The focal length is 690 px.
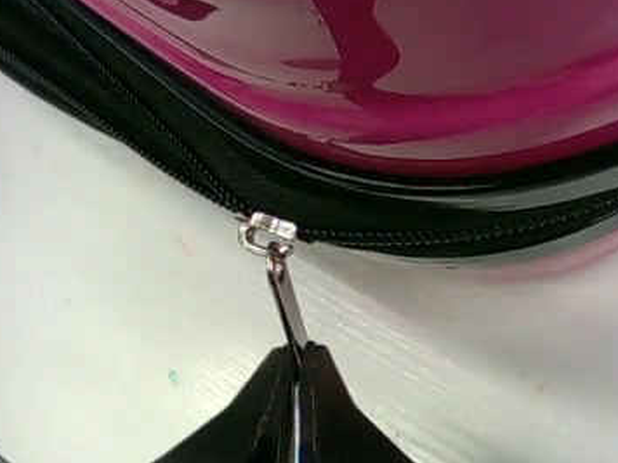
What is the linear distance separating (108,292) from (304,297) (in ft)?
0.30

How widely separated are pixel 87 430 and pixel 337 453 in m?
0.23

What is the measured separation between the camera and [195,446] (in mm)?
92

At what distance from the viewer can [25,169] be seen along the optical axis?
0.33m

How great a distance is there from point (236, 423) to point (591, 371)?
0.15m

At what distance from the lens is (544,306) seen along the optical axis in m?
0.22

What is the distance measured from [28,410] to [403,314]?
0.18 m

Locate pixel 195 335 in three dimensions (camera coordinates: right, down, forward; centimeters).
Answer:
(-4.5, 4.2, 27.3)

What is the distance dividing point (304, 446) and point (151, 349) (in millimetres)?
198

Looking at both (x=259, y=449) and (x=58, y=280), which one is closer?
(x=259, y=449)

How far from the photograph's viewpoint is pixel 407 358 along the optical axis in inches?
9.29

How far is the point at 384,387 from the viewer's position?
237 mm

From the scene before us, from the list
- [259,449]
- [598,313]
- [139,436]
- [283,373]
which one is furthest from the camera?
[139,436]

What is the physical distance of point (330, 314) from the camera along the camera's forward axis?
9.87 inches

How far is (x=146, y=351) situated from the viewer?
281mm

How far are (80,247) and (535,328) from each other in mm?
196

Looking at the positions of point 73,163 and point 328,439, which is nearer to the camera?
point 328,439

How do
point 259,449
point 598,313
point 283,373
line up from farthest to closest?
point 598,313 > point 283,373 > point 259,449

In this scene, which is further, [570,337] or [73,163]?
[73,163]

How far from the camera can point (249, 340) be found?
26.3 centimetres

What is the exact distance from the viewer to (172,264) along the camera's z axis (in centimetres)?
28.4

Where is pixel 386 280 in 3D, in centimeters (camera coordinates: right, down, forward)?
(2.8, 1.8, 24.4)

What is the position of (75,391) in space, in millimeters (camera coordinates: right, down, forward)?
(-101, 69, 293)
